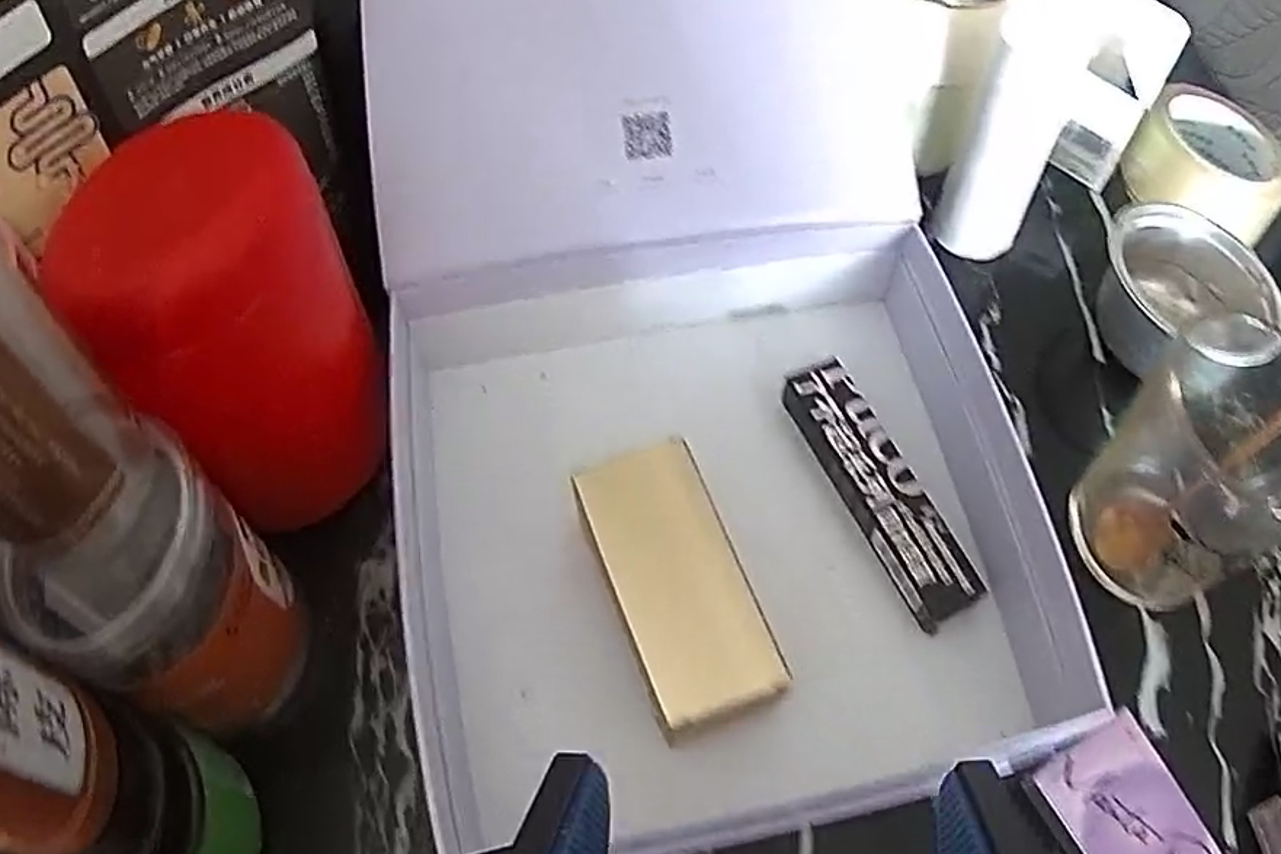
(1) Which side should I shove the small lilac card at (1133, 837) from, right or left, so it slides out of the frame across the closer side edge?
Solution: left
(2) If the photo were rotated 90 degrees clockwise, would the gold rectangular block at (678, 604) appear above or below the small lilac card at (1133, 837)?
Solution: above
